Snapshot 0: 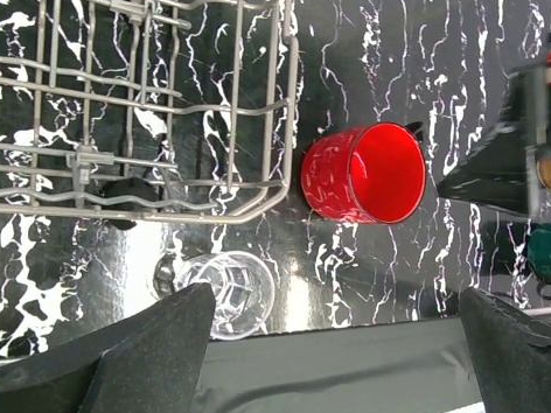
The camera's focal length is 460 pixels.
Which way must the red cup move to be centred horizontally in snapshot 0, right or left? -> Left.
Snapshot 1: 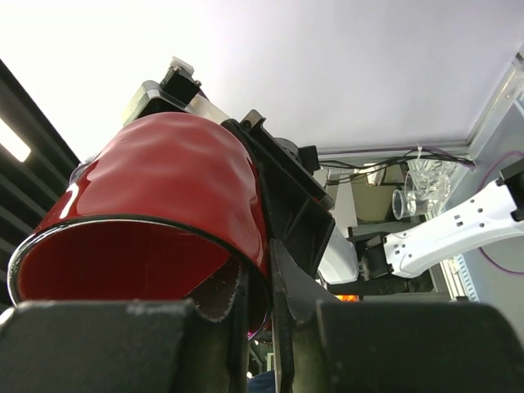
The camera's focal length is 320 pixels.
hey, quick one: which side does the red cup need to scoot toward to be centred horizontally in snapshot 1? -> Right.
